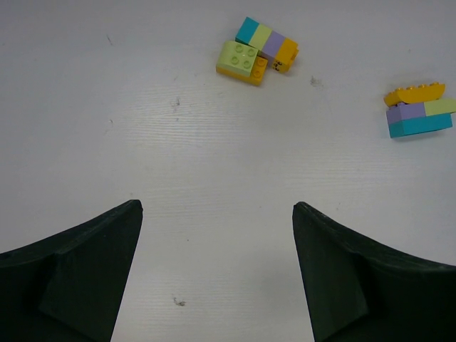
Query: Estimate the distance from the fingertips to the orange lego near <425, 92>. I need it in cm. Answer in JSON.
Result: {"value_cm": 35.3}
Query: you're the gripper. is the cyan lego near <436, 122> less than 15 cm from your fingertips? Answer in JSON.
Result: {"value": false}
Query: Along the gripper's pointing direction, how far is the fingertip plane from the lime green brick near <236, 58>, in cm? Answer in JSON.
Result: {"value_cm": 24.9}
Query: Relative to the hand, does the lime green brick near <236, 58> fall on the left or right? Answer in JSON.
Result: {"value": "right"}
